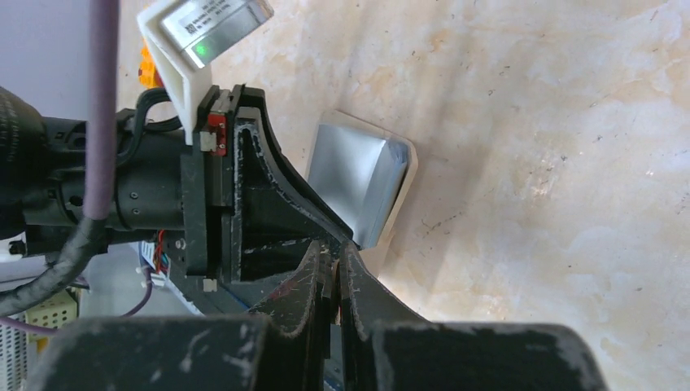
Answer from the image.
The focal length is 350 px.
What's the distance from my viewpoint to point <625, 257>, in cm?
That's 17.0cm.
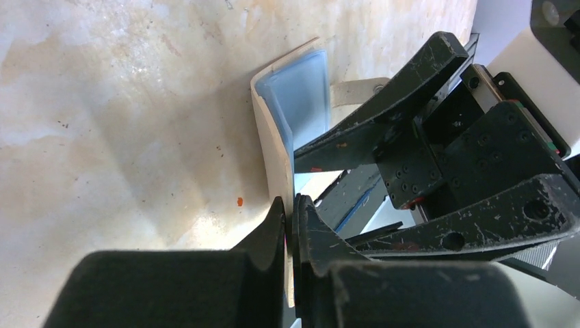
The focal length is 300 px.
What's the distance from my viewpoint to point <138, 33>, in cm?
That's 11.9cm.
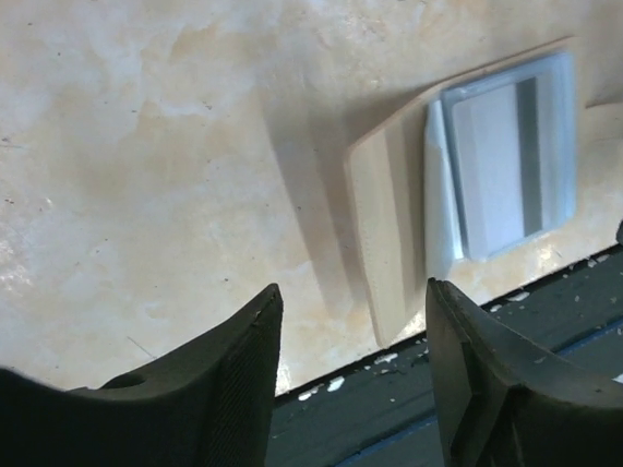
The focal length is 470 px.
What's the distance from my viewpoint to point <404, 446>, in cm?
That's 29.6cm.
